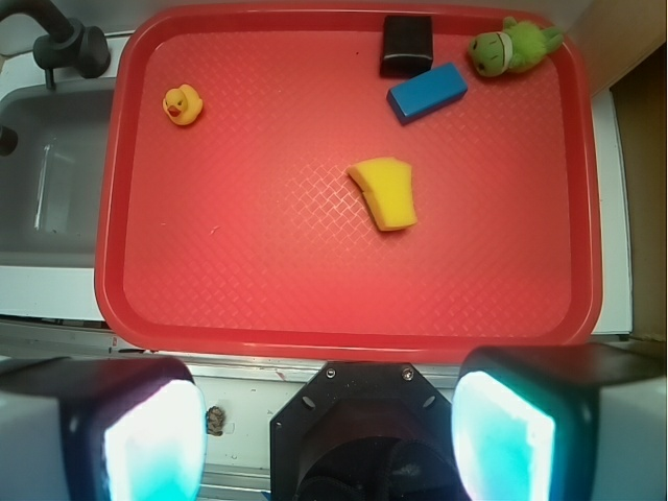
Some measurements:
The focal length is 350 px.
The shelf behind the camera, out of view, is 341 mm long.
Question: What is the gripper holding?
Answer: Nothing

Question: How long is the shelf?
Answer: 341 mm

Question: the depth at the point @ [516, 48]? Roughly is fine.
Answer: about 26 centimetres

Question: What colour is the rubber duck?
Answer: The rubber duck is yellow with an orange beak.

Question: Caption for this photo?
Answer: A robot gripper hovers over a red tray holding a few small toys and blocks.

